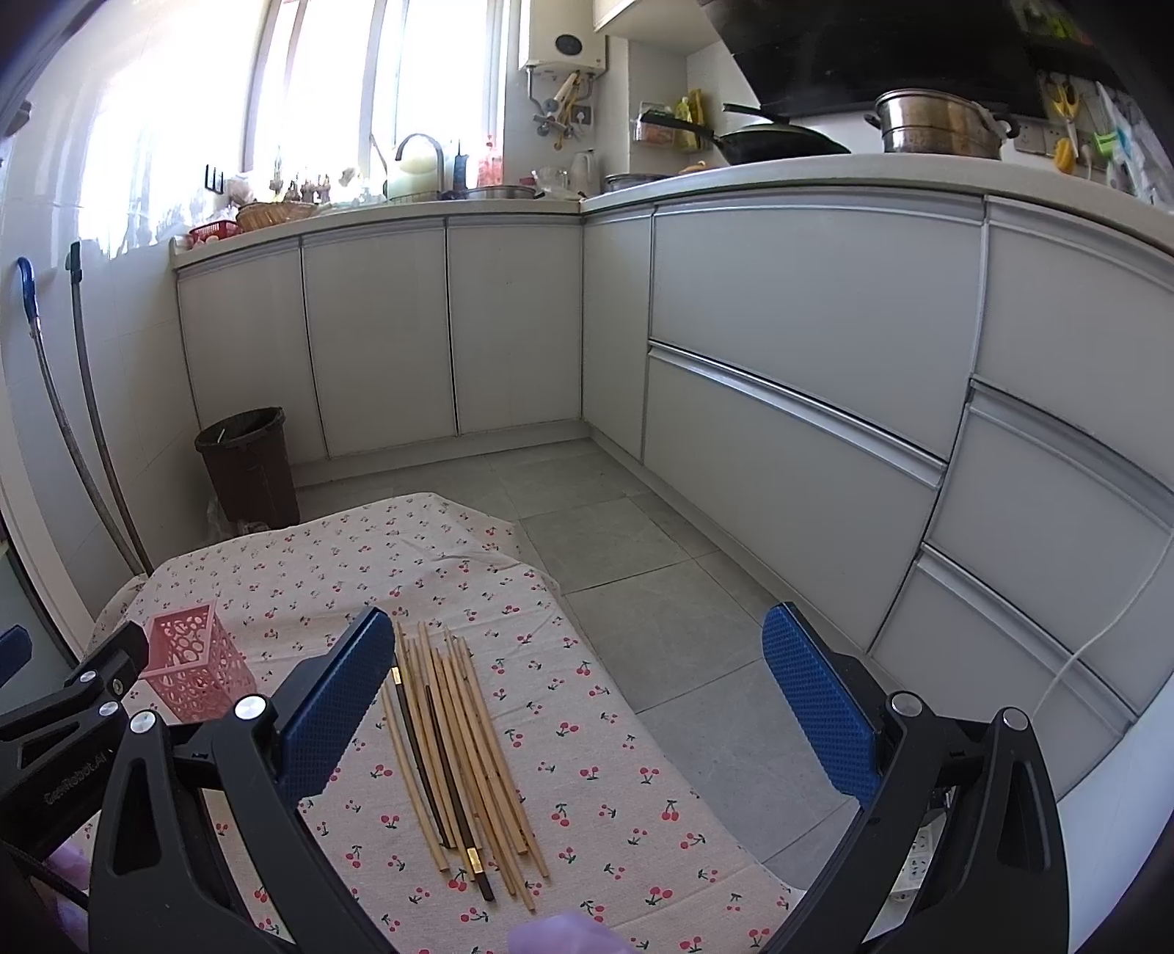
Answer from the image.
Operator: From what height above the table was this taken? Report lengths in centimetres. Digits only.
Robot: 32.2
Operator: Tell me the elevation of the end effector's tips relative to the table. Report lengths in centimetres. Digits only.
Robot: 22.8
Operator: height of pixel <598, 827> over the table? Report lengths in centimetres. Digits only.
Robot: 0.0
